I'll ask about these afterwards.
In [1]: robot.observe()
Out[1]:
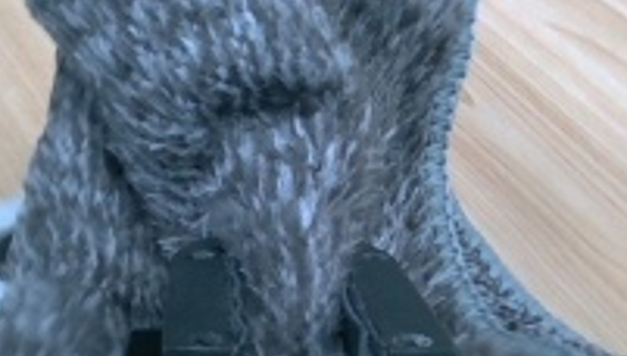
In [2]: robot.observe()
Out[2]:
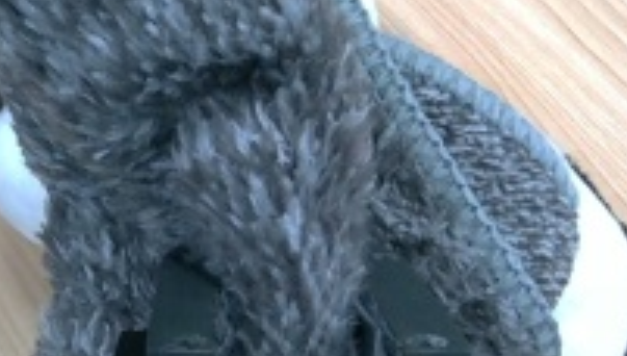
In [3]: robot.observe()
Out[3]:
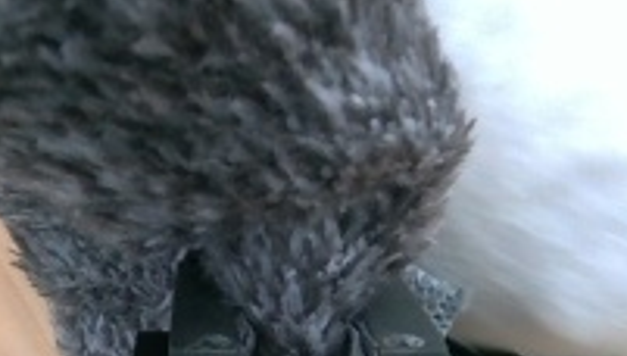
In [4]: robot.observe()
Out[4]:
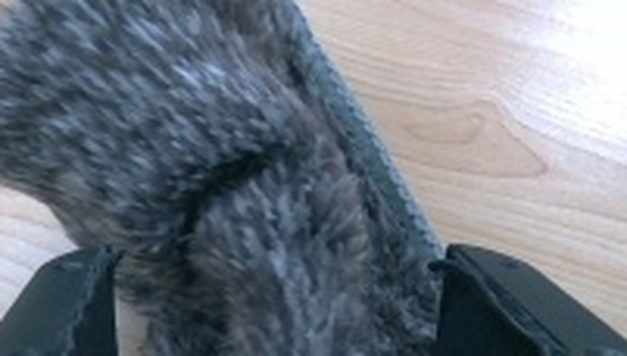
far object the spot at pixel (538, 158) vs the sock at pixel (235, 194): The spot at pixel (538, 158)
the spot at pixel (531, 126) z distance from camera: 19.6 cm
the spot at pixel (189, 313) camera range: 12.6 cm
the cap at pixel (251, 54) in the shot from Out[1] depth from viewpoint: 9.5 cm
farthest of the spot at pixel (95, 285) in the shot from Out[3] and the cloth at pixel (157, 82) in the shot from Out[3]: The spot at pixel (95, 285) in the shot from Out[3]
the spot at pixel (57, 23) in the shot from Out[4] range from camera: 10.8 cm
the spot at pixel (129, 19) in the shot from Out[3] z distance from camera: 6.4 cm
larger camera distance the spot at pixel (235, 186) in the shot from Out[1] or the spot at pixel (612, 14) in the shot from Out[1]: The spot at pixel (612, 14) in the shot from Out[1]
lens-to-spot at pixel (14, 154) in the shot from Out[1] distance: 24.6 cm
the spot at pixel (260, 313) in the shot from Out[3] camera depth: 8.2 cm
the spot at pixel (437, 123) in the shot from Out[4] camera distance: 19.7 cm
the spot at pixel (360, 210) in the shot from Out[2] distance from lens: 8.8 cm
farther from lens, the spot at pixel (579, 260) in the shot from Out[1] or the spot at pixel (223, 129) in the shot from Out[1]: The spot at pixel (579, 260) in the shot from Out[1]
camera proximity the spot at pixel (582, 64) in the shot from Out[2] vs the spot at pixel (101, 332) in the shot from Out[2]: The spot at pixel (101, 332) in the shot from Out[2]
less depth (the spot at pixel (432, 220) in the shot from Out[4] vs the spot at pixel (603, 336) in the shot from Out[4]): The spot at pixel (603, 336) in the shot from Out[4]
